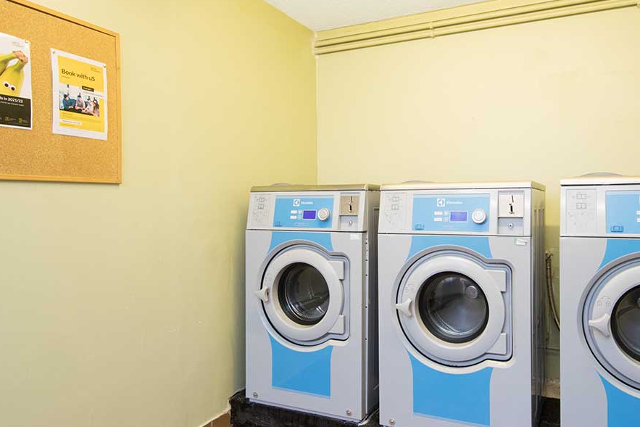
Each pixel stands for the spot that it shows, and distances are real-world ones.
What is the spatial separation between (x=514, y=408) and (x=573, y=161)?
5.01 ft

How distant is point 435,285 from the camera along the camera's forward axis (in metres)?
2.31

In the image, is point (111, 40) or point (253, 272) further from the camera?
point (253, 272)

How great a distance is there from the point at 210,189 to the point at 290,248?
0.55 m

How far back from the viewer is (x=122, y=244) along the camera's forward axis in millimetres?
2247

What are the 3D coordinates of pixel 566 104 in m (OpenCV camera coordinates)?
(1.50, -0.66, 2.73)

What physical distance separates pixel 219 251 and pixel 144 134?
2.45 feet

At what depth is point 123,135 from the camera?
226 centimetres

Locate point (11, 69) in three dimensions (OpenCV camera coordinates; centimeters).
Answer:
(-110, -52, 188)

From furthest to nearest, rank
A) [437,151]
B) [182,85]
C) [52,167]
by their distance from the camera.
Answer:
[437,151]
[182,85]
[52,167]

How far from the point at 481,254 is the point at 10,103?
1.94 meters

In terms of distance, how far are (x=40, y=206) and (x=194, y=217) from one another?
76 cm

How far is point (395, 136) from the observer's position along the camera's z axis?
10.9ft

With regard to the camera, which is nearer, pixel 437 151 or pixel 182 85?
pixel 182 85

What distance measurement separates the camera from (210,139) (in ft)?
8.83

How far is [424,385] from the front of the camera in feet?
7.26

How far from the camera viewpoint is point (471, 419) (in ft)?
6.87

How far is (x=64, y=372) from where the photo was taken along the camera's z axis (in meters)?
2.04

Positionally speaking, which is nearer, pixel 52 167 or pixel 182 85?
pixel 52 167

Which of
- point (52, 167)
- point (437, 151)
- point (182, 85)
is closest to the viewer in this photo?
point (52, 167)

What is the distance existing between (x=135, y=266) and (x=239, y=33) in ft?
4.87

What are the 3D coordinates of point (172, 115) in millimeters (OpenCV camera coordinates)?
(-718, -488, 2482)

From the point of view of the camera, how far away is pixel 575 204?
6.16ft
